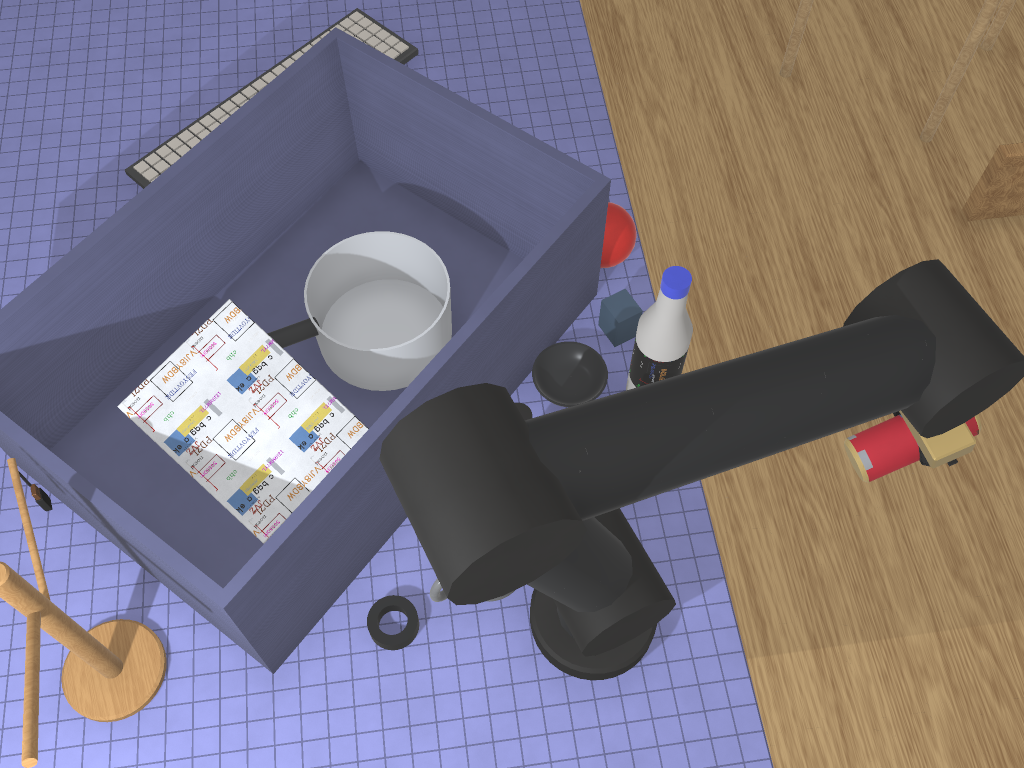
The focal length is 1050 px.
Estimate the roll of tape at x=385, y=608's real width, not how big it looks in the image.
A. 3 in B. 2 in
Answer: B.
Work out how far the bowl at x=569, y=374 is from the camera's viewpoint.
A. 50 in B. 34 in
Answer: A.
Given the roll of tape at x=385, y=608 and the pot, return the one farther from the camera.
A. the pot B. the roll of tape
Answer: A.
